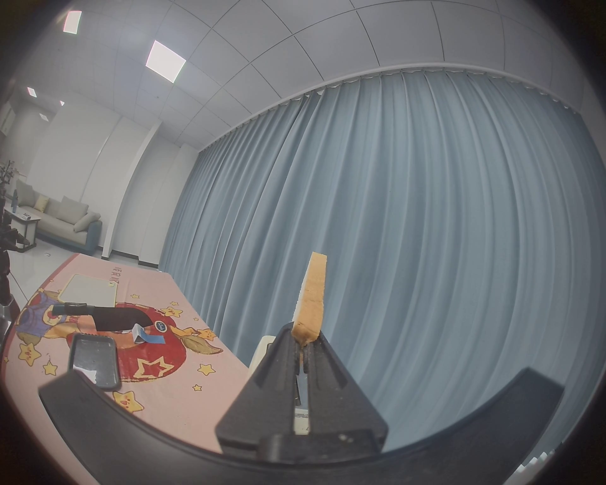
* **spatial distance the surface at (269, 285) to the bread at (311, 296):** 3.3 feet
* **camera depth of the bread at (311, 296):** 0.3 feet
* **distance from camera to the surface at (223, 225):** 4.9 feet
